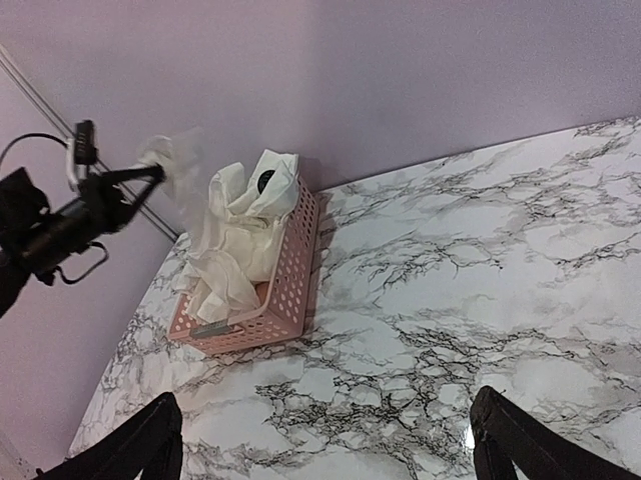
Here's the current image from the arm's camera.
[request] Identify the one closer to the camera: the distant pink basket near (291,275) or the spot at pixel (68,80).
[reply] the distant pink basket near (291,275)
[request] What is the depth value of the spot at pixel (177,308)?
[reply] around 50.4 cm
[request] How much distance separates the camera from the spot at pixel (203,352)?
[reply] around 50.9 cm
